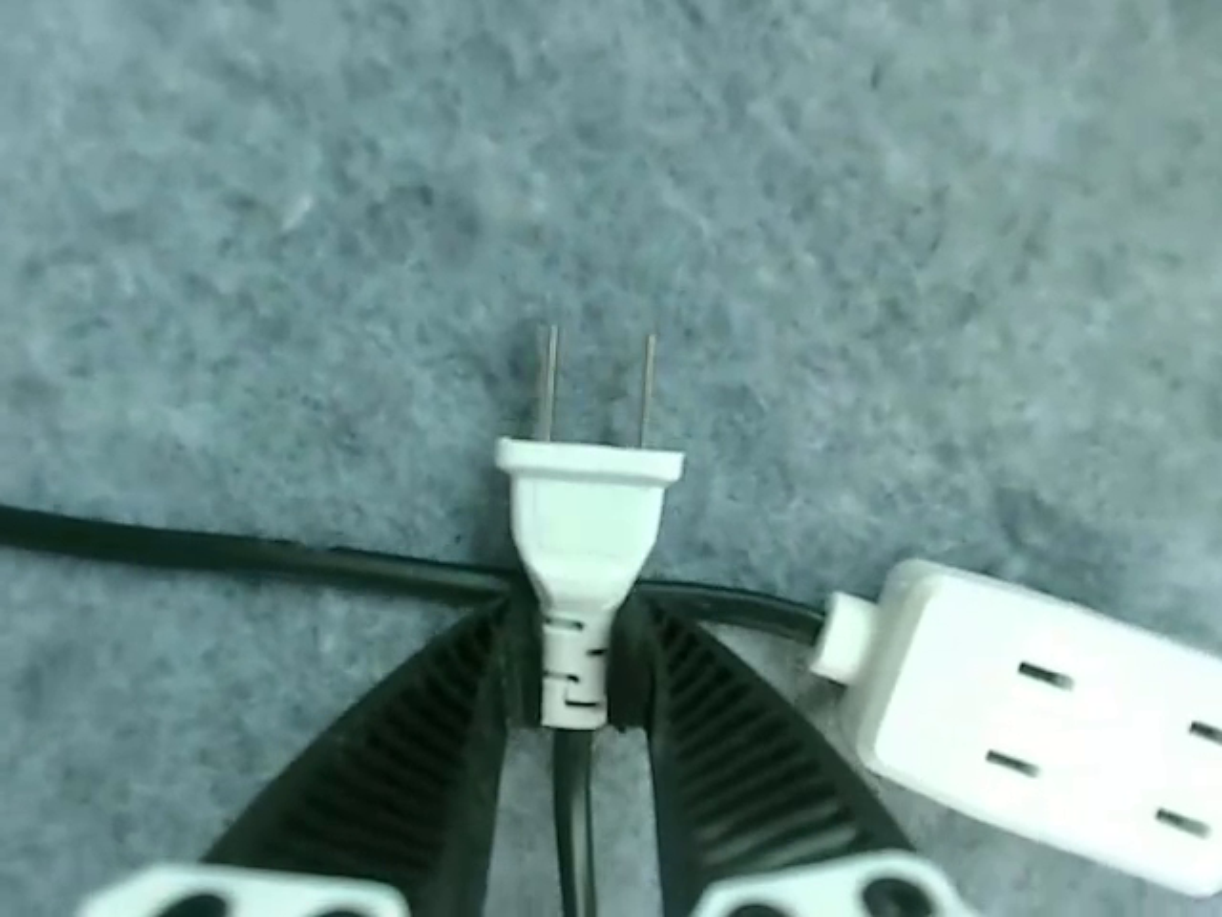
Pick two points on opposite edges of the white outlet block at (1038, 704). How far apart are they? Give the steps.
Real size: about 3.1 cm
Endpoints: (995, 826), (1075, 603)
Size in pixels = sqrt((1075 - 995)^2 + (826 - 603)^2) = 237 px
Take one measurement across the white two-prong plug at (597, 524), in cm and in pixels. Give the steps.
Real size: about 1.8 cm
Endpoints: (514, 539), (661, 513)
Size in pixels = sqrt((661 - 514)^2 + (539 - 513)^2) = 149 px
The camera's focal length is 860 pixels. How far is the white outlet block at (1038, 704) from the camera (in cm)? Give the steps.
Depth = focal length * real size / size in pixels = 860 * 3.1 / 237 = 11.2 cm
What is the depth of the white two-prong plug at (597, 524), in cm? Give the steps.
Depth = focal length * real size / size in pixels = 860 * 1.8 / 149 = 10.4 cm
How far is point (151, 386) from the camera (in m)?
0.114
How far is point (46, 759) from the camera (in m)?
0.117
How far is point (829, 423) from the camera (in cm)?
12.1
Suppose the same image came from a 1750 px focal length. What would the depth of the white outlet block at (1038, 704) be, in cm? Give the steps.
Depth = focal length * real size / size in pixels = 1750 * 3.1 / 237 = 22.9 cm
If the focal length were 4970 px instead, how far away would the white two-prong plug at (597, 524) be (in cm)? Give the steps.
Depth = focal length * real size / size in pixels = 4970 * 1.8 / 149 = 60.0 cm
